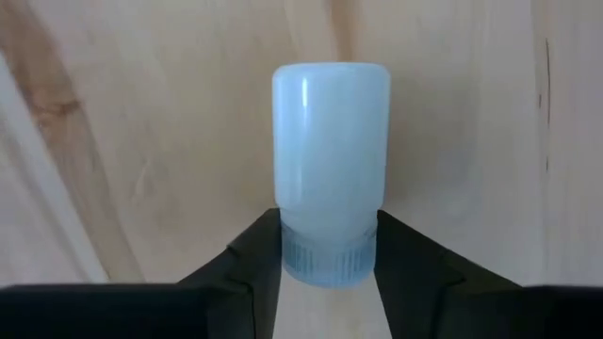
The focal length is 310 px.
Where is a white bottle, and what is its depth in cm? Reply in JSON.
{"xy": [332, 141], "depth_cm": 8.2}
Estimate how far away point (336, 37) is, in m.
0.102
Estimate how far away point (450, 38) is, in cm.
10.6
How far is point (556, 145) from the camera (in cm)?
12.1
